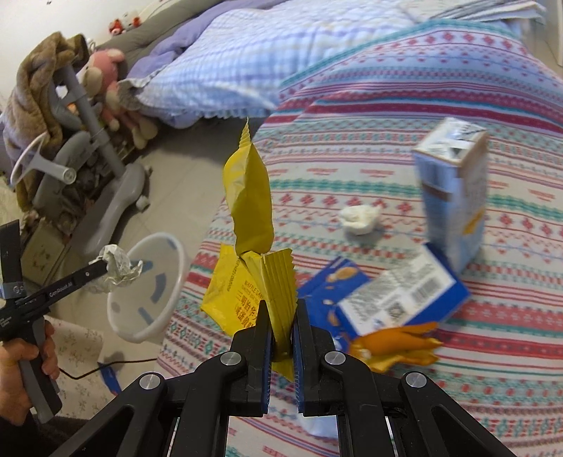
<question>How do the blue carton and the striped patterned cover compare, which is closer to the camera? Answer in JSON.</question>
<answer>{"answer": "blue carton"}</answer>
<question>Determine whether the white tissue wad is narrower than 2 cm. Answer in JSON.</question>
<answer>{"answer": false}</answer>
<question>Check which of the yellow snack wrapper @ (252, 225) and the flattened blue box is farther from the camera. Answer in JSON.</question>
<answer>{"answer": "flattened blue box"}</answer>
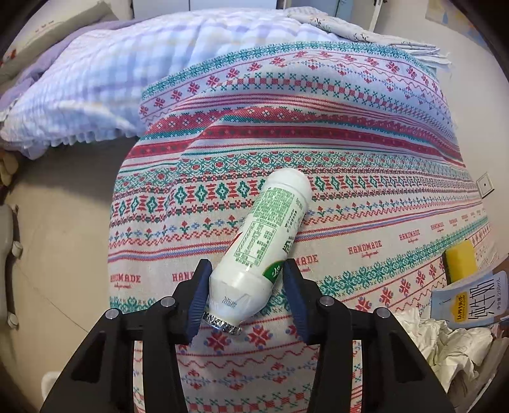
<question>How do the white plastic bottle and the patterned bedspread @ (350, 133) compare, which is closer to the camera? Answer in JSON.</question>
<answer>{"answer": "white plastic bottle"}</answer>
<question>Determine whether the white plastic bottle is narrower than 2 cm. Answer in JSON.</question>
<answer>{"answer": false}</answer>
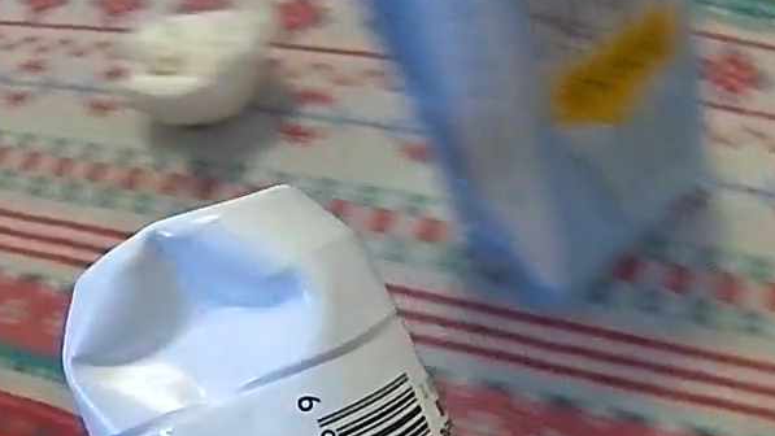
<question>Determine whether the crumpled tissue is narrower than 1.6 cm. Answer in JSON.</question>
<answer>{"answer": false}</answer>
